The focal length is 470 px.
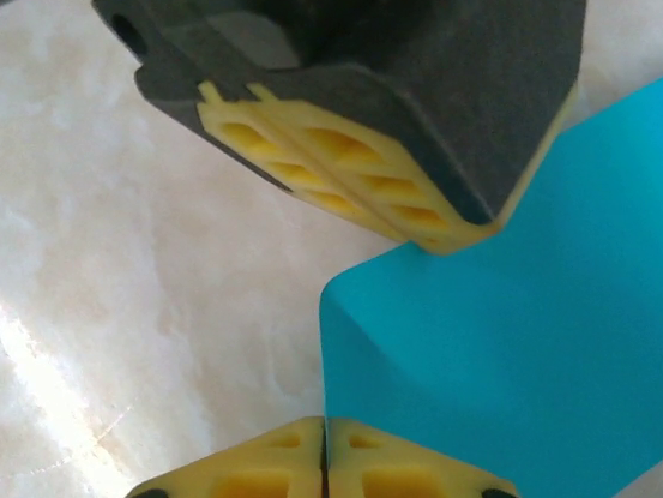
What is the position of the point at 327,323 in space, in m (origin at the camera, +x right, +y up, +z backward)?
(-0.001, -0.020, -0.129)

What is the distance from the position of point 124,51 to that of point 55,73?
21 mm

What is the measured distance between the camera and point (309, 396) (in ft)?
0.422

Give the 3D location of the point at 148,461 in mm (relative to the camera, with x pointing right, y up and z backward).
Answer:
(-48, -56, -120)

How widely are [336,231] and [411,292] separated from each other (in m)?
0.028

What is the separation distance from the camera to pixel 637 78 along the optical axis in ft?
0.532

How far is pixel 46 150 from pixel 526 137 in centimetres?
12.9

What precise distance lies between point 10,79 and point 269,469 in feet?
0.449

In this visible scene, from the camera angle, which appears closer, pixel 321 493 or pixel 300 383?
pixel 321 493

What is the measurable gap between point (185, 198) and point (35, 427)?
72 millimetres

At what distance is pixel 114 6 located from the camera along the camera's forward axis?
63 millimetres

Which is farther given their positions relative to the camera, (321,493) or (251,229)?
(251,229)

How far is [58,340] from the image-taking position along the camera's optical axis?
0.124 m

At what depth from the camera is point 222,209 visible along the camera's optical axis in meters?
0.137

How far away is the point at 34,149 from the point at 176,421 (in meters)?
0.087

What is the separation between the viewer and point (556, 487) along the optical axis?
128 millimetres

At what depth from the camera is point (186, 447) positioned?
122 mm

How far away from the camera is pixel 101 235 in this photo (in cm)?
13.1

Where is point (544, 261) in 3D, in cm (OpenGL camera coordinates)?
(6.3, -0.4, -13.9)

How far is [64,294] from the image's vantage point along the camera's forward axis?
127 millimetres
